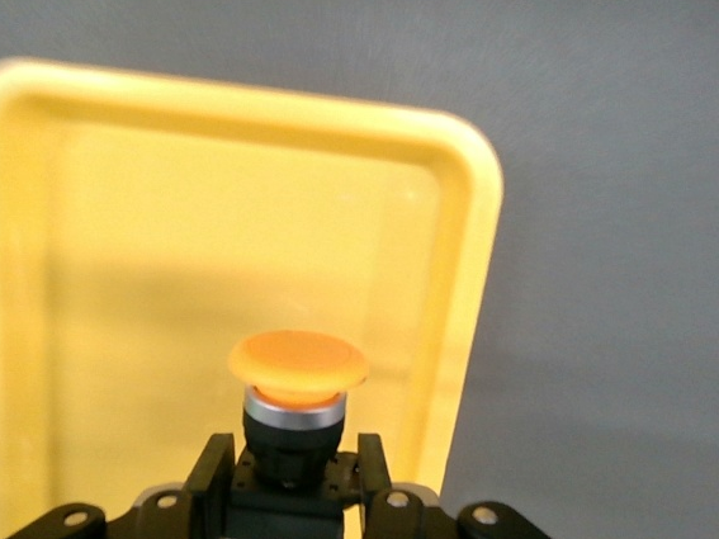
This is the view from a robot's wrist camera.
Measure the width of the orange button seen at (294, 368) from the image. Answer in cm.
3.6 centimeters.
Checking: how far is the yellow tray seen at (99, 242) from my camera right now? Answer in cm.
27.8 centimeters.
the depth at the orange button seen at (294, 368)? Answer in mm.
125 millimeters.
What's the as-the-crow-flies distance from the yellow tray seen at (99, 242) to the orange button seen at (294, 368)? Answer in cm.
20.0 centimeters.
